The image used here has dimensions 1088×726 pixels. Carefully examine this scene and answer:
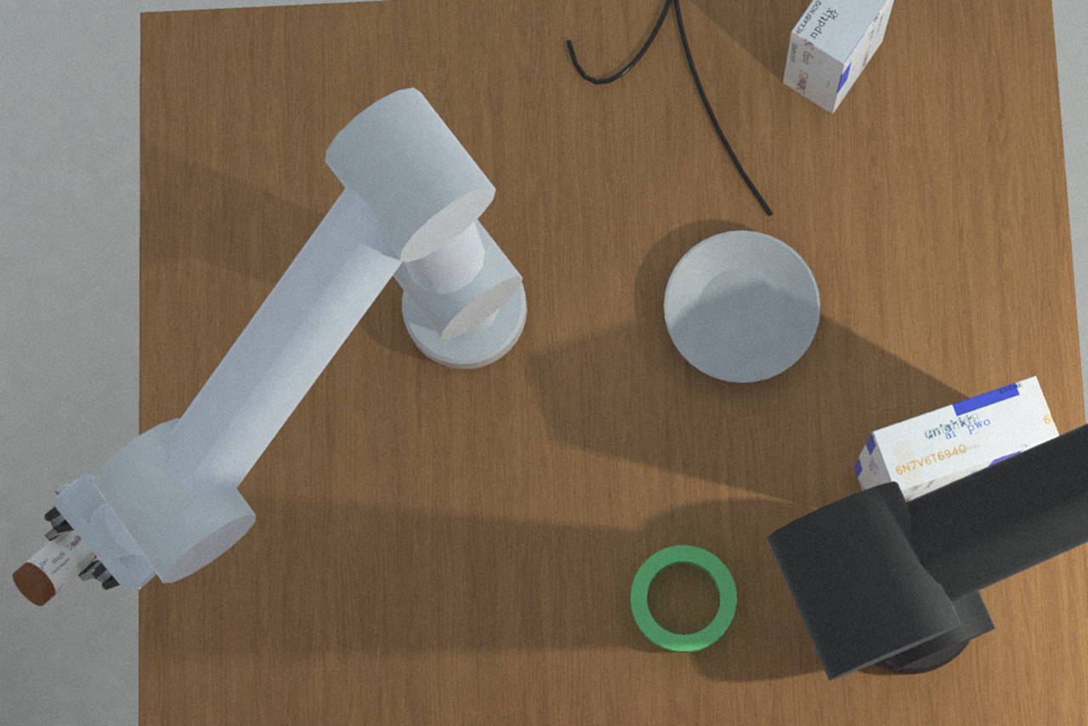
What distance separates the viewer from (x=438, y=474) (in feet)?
7.993

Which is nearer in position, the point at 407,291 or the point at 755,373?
the point at 407,291

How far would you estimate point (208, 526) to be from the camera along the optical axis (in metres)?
1.993

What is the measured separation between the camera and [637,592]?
2.377 m

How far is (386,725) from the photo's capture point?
93.99 inches

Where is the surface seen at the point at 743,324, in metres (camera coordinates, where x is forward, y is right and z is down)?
(2.448, 0.212, -0.041)

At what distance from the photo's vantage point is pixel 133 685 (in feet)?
10.888

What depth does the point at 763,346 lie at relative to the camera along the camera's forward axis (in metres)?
2.442

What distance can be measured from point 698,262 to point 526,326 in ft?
0.642

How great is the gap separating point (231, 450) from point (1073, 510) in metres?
0.723

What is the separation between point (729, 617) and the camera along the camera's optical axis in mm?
2368

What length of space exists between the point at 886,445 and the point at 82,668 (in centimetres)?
155.0

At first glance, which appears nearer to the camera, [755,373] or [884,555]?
[884,555]

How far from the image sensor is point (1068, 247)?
2.450m

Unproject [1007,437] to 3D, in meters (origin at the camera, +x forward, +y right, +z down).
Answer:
(2.191, 0.441, 0.071)

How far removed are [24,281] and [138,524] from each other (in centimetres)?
152.2

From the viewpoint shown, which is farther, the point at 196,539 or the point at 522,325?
the point at 522,325
